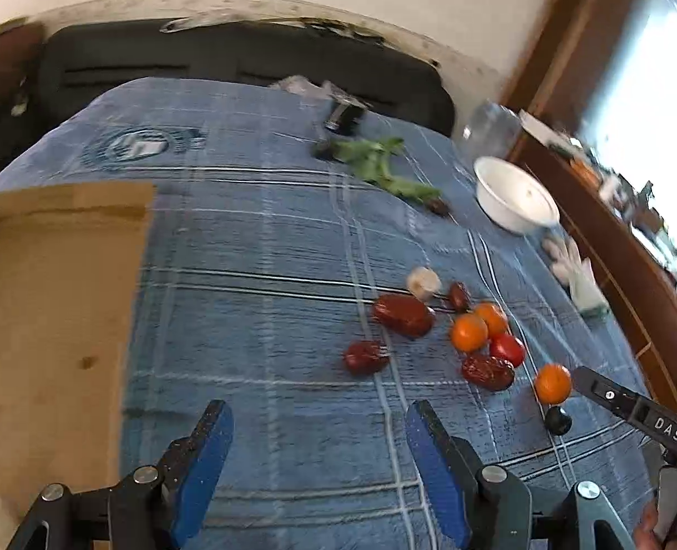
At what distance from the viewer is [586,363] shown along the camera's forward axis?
11.82 inches

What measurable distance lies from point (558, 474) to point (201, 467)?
0.269 metres

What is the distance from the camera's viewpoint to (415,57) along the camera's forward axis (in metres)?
1.300

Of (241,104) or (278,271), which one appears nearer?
(278,271)

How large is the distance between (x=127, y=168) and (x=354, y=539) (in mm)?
381

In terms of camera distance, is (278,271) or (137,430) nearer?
(137,430)

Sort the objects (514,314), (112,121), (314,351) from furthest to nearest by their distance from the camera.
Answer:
1. (112,121)
2. (514,314)
3. (314,351)

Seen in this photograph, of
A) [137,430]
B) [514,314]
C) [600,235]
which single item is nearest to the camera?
[137,430]

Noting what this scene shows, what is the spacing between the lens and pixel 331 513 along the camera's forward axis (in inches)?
5.72

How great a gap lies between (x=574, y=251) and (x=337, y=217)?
403 mm

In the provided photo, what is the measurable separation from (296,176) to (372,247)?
125 mm

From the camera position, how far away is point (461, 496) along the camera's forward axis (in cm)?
6.3

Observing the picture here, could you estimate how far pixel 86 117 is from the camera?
0.365 m

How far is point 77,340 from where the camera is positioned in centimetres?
16.2

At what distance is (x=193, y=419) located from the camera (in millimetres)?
160

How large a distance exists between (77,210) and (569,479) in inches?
18.32

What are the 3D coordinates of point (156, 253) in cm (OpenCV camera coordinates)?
(-13.8, -2.0, 23.5)

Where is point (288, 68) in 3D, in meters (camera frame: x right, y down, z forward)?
(-0.173, -0.789, 1.116)

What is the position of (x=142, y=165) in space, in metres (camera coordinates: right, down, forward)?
(-0.208, -0.125, 0.313)

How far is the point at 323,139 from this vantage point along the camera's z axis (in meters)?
0.477

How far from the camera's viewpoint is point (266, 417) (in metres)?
0.176

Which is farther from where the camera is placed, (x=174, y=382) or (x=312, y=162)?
(x=312, y=162)

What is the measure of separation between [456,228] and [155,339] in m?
0.329
